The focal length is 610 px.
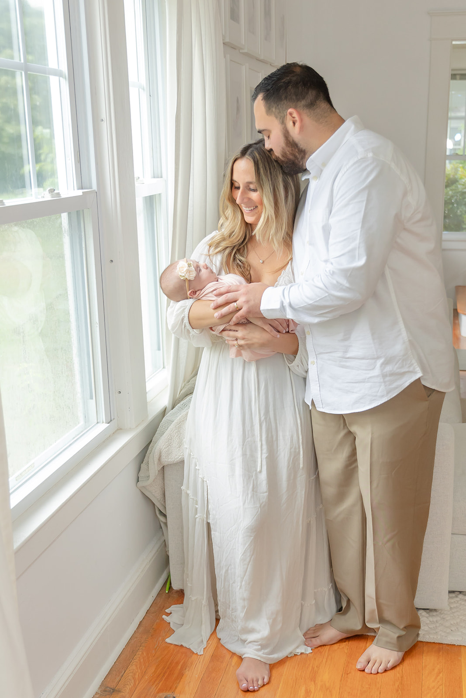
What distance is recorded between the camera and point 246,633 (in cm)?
200

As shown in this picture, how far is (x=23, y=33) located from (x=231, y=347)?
103 centimetres

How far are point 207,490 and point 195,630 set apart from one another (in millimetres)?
494

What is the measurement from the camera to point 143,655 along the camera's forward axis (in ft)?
6.62

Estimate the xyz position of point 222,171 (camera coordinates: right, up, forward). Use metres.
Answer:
(-0.04, 0.71, 2.46)

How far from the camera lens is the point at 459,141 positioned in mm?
5867

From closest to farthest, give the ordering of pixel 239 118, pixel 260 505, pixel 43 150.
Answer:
pixel 43 150 → pixel 260 505 → pixel 239 118

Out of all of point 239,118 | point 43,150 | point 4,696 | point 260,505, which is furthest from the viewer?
point 239,118

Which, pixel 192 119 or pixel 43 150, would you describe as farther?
pixel 192 119

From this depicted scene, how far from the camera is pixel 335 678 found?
1.93 metres

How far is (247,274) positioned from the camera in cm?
202

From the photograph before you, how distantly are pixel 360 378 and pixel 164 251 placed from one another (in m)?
1.15

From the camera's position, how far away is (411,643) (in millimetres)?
2012

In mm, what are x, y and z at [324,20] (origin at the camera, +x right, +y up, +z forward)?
(655, 2351, 4387)

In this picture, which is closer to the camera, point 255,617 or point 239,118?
point 255,617

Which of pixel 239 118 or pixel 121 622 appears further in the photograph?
pixel 239 118

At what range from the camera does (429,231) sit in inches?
68.7

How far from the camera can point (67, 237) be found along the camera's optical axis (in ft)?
5.92

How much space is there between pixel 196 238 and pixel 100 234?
47cm

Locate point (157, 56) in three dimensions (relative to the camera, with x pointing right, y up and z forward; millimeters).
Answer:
(-294, 1132, 2373)

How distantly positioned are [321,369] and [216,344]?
1.26 feet

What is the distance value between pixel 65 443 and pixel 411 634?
1283mm

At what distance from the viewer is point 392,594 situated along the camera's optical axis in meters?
1.96
